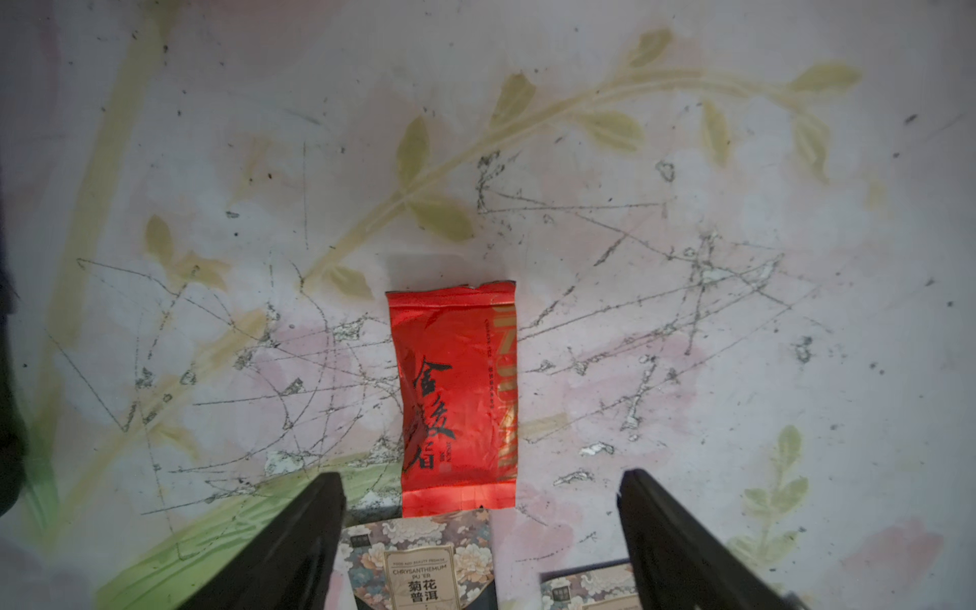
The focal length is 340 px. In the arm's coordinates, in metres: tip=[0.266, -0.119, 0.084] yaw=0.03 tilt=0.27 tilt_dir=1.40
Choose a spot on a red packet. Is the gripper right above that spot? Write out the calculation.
Red packet: pixel (452, 327)
Spot straight below the gripper: (475, 395)
Offset right in the image ≈ -0.009 m
Offset up in the image ≈ 0.027 m
Image right, in the arm's axes = (cos(yaw), sin(yaw)) = (cos(0.03), sin(0.03)) = (1.000, 0.030)
Image up, in the arm's axes = (-sin(yaw), cos(yaw)) = (-0.030, 1.000)
Move = offset right × image right + offset up × image up = -0.009 × (1.000, 0.030) + 0.027 × (-0.030, 1.000) = (-0.010, 0.027) m
Goal = tip + move = (0.266, -0.119) + (-0.010, 0.027) = (0.256, -0.092) m
Distance to move = √((-0.010)² + 0.027²) = 0.029 m
Lined up (within 0.02 m)? 0.029 ≥ 0.02, so no
